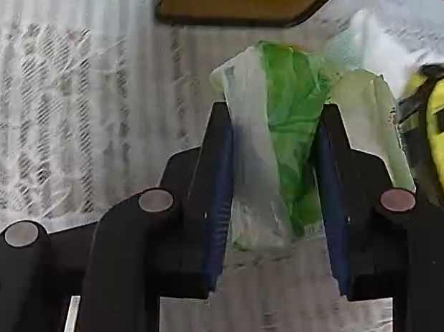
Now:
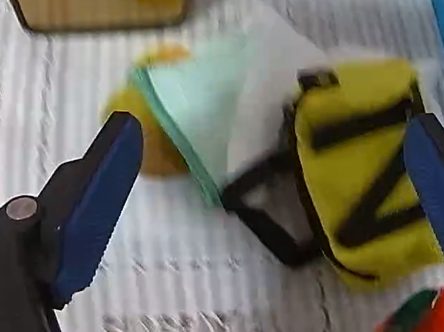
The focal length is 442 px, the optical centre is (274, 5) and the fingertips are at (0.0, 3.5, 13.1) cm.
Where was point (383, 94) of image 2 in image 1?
out of view
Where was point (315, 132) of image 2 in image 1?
[438, 114]
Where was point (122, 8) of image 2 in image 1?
[254, 2]
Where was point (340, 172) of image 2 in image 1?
out of view
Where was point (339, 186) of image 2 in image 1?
out of view
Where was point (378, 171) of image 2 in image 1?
out of view
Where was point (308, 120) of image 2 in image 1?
[436, 104]
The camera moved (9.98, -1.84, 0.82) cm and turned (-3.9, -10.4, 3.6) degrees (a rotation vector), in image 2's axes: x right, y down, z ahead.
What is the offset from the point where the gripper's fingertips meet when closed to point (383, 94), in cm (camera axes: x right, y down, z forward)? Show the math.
Same point in image 1: out of view, so can't triangulate
Estimated depth ≈ 18.2 cm
Right of the camera ≈ 4.7 cm
Down from the camera ≈ 3.8 cm
From the fingertips = (right, down, depth) - fingertips = (4.7, 3.8, 18.2) - (0.0, 3.5, 13.1) = (4.7, 0.3, 5.1) cm
Is that point where the fingertips would close? no
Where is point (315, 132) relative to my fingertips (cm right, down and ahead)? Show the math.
Same point in image 1: (438, 114)
Lens distortion: large, but it has little effect on this depth
With the camera's turn undone = (438, 114) rotated by (3.9, 10.4, -3.6) degrees = (540, 77)
Disparity in x = 540 - 315 = 225 px
Pixels from centre = 540 - 274 = 266 px
Depth = (focal length * move right - pixels from centre * move ahead) / disparity = (442 * 9.98 - 266 * 0.82) / 225 = (4411.16 - 218.12) / 225 = 4193.04 / 225 = 18.6 cm
Right of the camera ≈ 1.8 cm
Down from the camera ≈ 5.5 cm
From the fingertips = (right, down, depth) - fingertips = (1.8, 5.5, 18.6) - (0.0, 3.5, 13.1) = (1.8, 2.0, 5.5) cm
Is that point where the fingertips would close? no
